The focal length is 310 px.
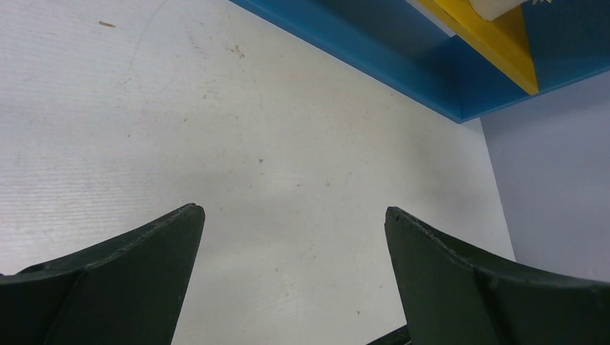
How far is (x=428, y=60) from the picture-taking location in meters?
0.586

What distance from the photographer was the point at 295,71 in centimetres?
39.1

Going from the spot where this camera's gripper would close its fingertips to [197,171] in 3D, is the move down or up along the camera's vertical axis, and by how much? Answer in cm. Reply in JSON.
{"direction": "up", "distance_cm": 2.2}

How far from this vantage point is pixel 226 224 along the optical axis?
296 millimetres

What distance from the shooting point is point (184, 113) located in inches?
11.64

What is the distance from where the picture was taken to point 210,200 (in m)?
0.292

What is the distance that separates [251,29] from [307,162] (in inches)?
6.69

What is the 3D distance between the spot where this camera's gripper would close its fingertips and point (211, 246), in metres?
0.162

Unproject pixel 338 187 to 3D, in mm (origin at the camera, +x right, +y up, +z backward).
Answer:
(44, -14, -392)

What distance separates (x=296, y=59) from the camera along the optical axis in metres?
0.398

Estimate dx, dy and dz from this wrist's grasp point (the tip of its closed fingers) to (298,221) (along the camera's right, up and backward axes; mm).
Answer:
(-1, -33, -196)

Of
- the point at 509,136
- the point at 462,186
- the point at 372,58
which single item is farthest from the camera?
the point at 509,136

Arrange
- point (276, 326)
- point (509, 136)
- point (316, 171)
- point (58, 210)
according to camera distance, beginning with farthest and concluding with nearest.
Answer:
point (509, 136)
point (316, 171)
point (276, 326)
point (58, 210)

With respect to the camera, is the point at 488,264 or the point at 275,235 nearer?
the point at 488,264

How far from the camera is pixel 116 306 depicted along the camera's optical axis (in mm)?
82

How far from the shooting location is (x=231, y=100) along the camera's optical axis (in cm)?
32.8

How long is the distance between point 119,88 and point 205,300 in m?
0.199

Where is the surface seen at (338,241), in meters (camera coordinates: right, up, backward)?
(0.042, -0.077, -0.373)

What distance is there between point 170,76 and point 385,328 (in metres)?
0.377

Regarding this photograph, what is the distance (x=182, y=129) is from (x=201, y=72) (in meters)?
0.066

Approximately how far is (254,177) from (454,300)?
0.262 m

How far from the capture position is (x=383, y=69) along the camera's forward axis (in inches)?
19.28

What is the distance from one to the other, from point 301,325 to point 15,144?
0.287m

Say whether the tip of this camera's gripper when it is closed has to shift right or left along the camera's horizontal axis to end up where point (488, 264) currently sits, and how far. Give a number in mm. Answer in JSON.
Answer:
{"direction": "right", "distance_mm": 52}

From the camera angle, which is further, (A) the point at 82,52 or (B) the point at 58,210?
(A) the point at 82,52

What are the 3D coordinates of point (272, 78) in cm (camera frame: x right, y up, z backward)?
(-3.6, 11.6, -36.8)

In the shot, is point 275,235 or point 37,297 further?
point 275,235
